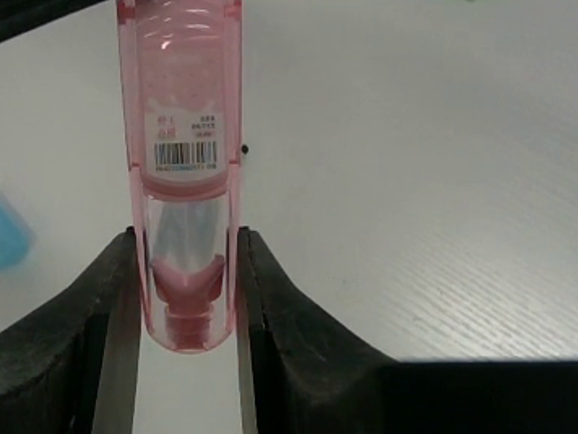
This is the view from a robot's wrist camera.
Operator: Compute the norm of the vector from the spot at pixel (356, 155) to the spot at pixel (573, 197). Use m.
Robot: 0.111 metres
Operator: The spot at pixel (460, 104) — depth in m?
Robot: 0.364 metres
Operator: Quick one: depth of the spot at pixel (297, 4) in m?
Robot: 0.388 metres
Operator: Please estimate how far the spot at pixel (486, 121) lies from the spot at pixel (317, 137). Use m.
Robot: 0.091 metres
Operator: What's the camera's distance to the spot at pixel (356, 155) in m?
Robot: 0.355 metres
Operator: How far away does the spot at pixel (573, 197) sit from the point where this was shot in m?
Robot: 0.345 metres
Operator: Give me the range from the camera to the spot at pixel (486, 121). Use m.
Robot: 0.360 metres
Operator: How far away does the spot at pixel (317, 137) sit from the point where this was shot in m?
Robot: 0.359 metres
